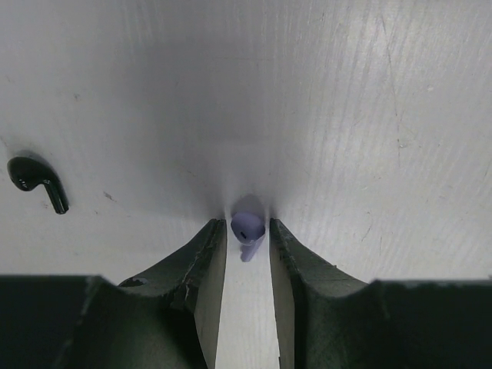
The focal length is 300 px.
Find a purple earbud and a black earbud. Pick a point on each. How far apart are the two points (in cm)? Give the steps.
Purple earbud: pixel (247, 224), depth ≈ 14.6 cm
Black earbud: pixel (28, 173), depth ≈ 13.1 cm
Difference across the image ≈ 9.9 cm
Depth difference = 14.6 - 13.1 = 1.5 cm
Distance = √(difference across the image² + depth difference²) = √(9.9² + 1.5²) = 10.0 cm
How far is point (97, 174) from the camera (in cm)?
13.9
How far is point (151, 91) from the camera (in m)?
0.116
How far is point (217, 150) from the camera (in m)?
0.129
